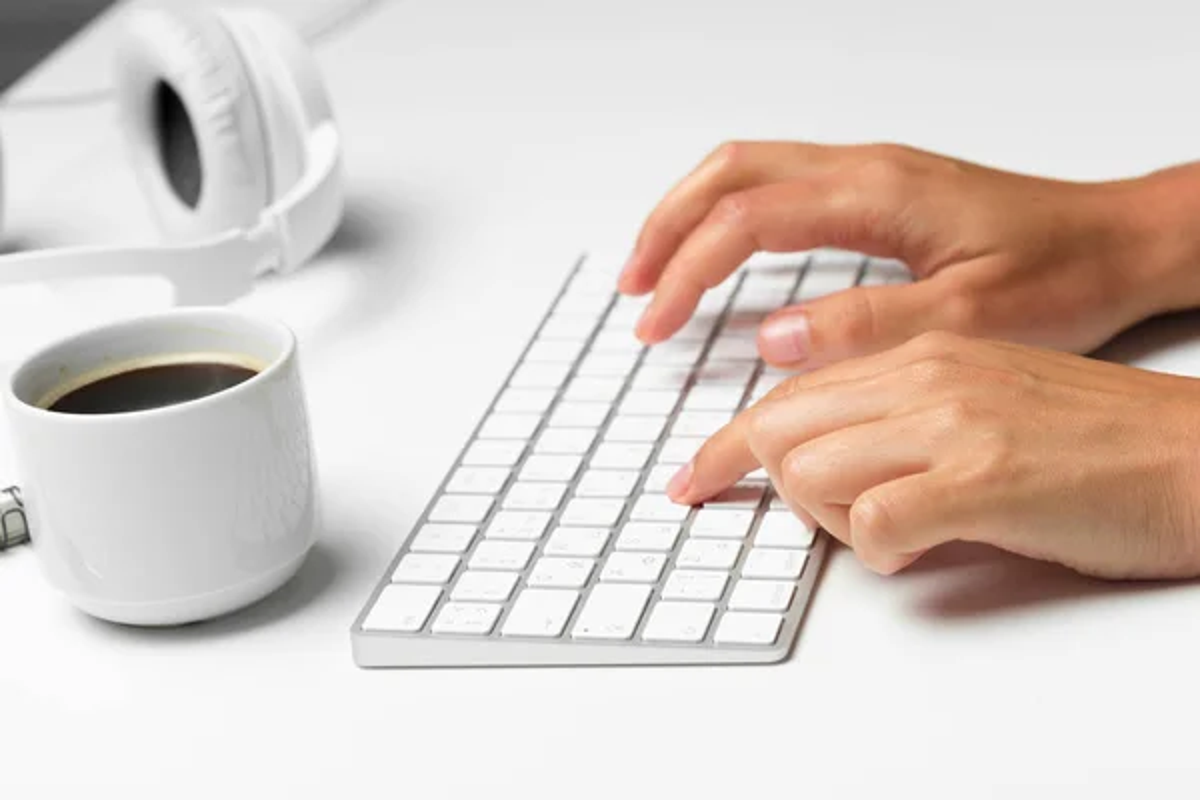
Q: What does the keyboard key seen at x=403, y=609 measure across?
(a) 1.4cm
(b) 2.6cm
A: a
Q: The keycap seen at x=613, y=611 less wide than 3cm?
(a) Yes
(b) No
A: a
